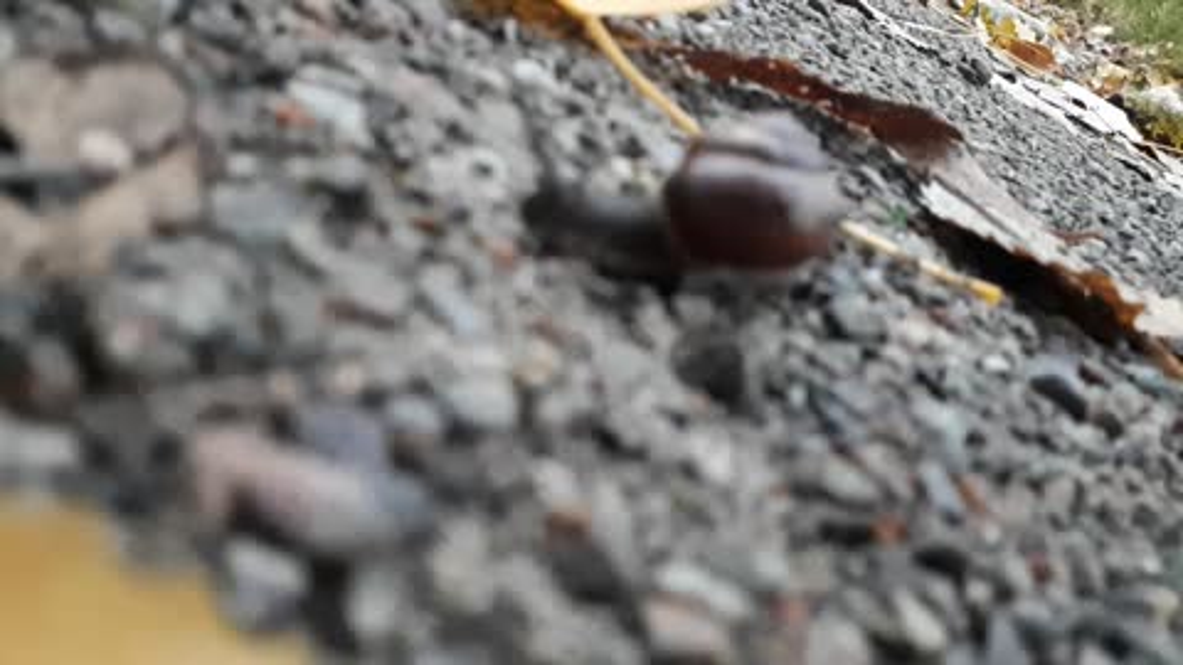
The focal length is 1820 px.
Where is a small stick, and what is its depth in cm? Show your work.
Pixel: (922, 264)
Edge pixels: (841, 225), (1001, 299)
Size in the image = sqrt((1001 - 841)^2 + (299 - 225)^2) = 176 px
Real size: about 2.2 cm
Depth = focal length * real size / size in the image = 1820 * 2.2 / 176 = 22.8 cm
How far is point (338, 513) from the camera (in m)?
0.141
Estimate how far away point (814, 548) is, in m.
0.163
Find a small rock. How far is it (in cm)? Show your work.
Pixel: (304, 496)
Edge pixels: (191, 464), (430, 525)
Size in the image = sqrt((430 - 191)^2 + (525 - 464)^2) = 247 px
Real size: about 1.9 cm
Depth = focal length * real size / size in the image = 1820 * 1.9 / 247 = 14.0 cm
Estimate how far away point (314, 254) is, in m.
0.160
